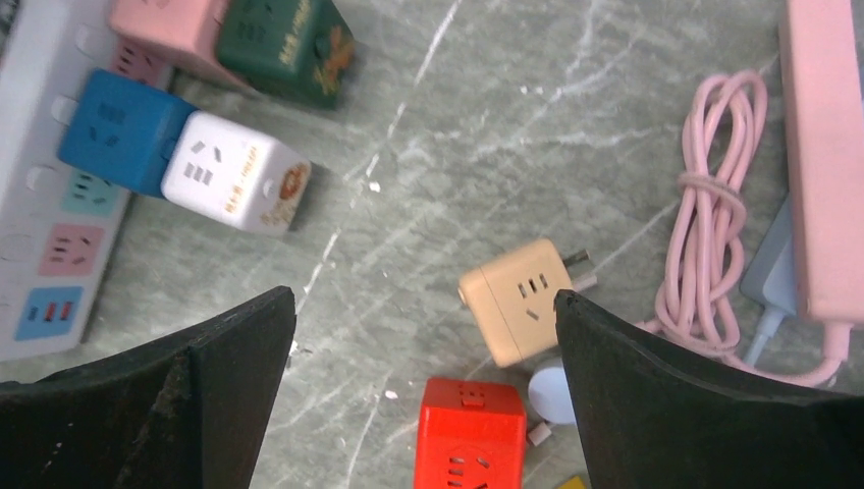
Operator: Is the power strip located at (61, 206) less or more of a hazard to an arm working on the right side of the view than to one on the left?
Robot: less
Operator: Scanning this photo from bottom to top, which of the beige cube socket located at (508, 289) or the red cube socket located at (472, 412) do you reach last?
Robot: the beige cube socket
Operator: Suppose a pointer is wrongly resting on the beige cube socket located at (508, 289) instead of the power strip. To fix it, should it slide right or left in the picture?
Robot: left
